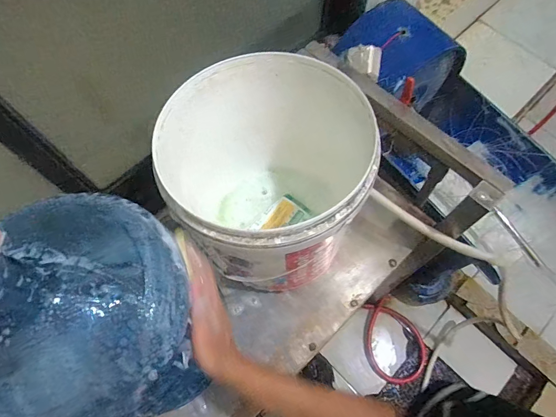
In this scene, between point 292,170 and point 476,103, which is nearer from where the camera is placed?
point 292,170

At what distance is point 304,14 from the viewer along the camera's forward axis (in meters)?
0.88

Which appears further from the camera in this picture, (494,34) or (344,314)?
(494,34)

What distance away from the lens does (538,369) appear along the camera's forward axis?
4.194 ft

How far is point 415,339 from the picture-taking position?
137.3 centimetres

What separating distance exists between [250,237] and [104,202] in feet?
0.56

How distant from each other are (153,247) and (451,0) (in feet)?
4.76

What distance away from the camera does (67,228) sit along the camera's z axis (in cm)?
37.8

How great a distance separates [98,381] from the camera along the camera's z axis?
0.34 meters

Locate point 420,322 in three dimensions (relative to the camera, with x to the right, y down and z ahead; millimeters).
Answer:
(540, 432, 1389)

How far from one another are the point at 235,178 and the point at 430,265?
98.1 cm

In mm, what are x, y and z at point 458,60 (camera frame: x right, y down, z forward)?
(425, -349, 866)

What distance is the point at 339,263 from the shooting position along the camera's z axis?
754mm

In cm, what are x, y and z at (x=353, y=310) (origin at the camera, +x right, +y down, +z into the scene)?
(14.8, 19.9, 71.6)

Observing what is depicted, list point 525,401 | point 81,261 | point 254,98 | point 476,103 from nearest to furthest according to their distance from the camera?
point 81,261 → point 254,98 → point 476,103 → point 525,401

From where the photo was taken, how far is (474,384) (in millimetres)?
1301

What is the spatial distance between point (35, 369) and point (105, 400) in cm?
6.7

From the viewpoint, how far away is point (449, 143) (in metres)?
0.61

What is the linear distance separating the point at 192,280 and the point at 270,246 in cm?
9.9

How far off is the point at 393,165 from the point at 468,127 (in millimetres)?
259

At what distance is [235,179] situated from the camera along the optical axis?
0.77 metres

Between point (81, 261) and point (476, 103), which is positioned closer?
point (81, 261)

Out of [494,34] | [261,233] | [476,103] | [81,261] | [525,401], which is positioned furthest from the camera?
[494,34]
